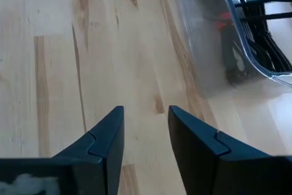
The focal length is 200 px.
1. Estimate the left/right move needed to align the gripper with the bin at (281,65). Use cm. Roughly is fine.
Around 16 centimetres to the right.
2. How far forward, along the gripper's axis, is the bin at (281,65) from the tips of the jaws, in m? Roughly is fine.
Close to 0.13 metres.
